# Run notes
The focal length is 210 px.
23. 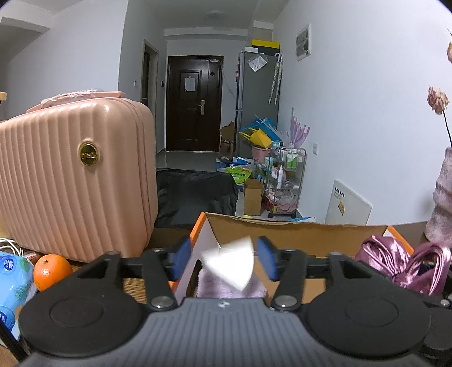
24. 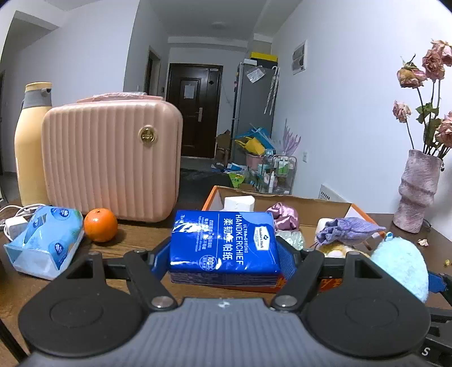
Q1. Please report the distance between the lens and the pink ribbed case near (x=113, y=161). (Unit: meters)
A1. 0.332

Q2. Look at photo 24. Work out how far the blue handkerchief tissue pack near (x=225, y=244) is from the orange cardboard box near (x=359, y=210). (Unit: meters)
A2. 0.391

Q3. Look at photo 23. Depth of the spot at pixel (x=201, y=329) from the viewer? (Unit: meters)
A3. 0.047

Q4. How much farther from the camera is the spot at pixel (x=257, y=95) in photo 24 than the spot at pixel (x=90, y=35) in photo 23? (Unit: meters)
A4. 1.015

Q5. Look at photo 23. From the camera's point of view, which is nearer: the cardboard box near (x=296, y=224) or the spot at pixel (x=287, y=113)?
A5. cardboard box near (x=296, y=224)

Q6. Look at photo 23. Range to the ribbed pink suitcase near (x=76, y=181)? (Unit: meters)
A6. 0.201

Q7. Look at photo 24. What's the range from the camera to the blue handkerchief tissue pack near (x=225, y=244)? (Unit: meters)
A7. 0.129

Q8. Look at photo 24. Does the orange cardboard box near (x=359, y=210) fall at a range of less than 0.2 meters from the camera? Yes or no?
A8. No.

